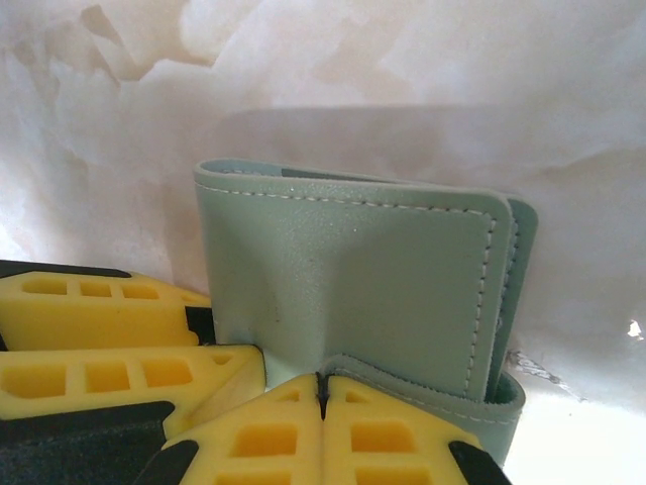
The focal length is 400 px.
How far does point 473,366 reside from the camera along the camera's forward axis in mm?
78

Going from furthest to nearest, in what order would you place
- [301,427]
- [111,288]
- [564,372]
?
[111,288]
[564,372]
[301,427]

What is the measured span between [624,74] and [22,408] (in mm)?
115

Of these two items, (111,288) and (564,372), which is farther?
(111,288)

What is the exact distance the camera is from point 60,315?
0.327 ft

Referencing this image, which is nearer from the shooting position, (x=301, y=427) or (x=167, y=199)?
(x=301, y=427)

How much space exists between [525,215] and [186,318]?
0.307 ft

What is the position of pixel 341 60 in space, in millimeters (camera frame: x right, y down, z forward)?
(4, -40, 85)

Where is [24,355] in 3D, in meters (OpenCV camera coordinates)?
(-0.059, 0.021, 0.077)

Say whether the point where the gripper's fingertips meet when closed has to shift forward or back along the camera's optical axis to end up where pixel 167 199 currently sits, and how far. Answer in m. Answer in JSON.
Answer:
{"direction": "forward", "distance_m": 0.029}

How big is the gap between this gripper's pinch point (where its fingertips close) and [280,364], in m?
0.02

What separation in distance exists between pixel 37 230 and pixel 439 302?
162 millimetres

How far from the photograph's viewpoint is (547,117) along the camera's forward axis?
0.07 m

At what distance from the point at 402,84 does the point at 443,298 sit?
0.145 ft

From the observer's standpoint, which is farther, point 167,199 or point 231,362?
point 167,199

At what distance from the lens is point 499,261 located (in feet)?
0.22

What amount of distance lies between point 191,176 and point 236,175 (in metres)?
0.03

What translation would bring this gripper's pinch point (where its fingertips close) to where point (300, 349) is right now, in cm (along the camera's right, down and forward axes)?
(-0.6, -1.0, 0.3)

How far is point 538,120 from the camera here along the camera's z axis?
2.90 inches

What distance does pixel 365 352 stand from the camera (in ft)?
0.29

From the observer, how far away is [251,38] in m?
0.09

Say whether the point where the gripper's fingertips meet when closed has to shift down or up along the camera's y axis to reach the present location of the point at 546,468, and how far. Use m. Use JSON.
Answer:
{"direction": "down", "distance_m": 0.021}

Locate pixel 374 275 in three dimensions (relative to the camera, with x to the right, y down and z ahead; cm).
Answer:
(1.0, 0.6, 8.0)

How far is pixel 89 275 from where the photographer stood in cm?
11.7

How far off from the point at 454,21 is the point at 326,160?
0.126 ft

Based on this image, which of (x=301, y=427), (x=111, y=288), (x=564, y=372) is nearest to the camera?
(x=301, y=427)

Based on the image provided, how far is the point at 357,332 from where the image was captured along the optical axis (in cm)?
8.7
